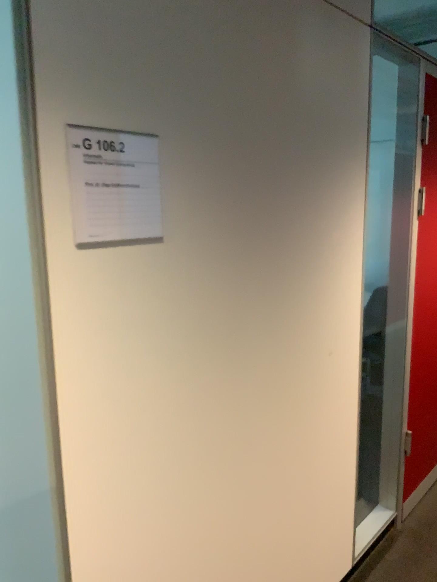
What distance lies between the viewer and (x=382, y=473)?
7.91 ft

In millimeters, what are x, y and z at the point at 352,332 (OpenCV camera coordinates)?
(492, 172, 1790)

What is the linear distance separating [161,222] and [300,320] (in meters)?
0.65

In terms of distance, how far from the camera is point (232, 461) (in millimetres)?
1335

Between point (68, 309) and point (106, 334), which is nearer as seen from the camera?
point (68, 309)

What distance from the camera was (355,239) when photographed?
5.77ft

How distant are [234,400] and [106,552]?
469 mm

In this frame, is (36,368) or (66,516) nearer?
(36,368)

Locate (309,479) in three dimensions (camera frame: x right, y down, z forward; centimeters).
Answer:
(31, 66, 167)

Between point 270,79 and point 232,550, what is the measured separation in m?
1.29

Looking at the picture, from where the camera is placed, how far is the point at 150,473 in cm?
111

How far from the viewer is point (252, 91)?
4.07ft

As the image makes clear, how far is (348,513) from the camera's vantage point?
1933 millimetres

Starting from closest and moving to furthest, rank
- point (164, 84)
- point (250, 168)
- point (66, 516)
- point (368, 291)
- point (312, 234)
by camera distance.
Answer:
point (66, 516) < point (164, 84) < point (250, 168) < point (312, 234) < point (368, 291)

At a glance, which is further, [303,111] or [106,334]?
[303,111]

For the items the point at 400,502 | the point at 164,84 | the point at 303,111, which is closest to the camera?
the point at 164,84

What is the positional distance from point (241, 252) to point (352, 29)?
2.95ft

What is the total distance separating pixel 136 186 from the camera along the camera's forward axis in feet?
3.27

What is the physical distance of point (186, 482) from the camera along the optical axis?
121cm

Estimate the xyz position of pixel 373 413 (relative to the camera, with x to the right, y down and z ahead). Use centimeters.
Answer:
(104, 86, 328)

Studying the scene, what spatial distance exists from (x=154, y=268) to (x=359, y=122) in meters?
1.04

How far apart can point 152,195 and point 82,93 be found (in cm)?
24

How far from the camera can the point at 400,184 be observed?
2121mm
